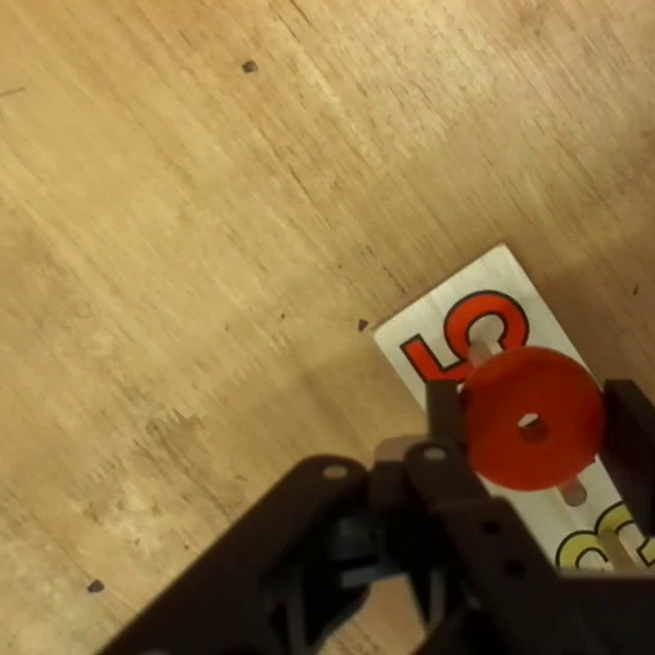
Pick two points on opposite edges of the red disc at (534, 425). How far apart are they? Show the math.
Physical size ≈ 3.5 cm
Edge pixels: (521, 348), (545, 488)
Size in pixels = √((545 − 521)² + (488 − 348)²) = 142 px
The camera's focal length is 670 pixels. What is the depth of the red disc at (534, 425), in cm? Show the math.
Depth = focal length × physical size / size in pixels = 670 × 3.5 / 142 = 16.5 cm
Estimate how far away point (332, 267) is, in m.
0.229
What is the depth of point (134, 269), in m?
0.230
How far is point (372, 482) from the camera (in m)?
0.123
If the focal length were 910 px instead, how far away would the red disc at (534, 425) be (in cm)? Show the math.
Depth = focal length × physical size / size in pixels = 910 × 3.5 / 142 = 22.4 cm
